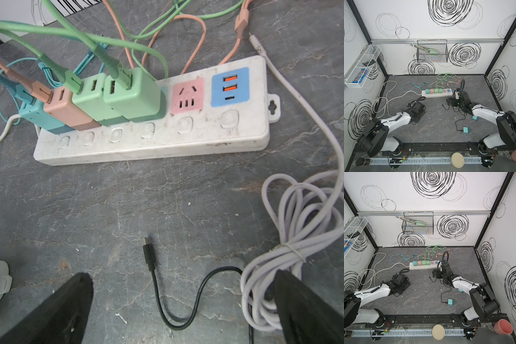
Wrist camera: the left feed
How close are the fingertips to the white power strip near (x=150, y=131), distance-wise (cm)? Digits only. 13.9
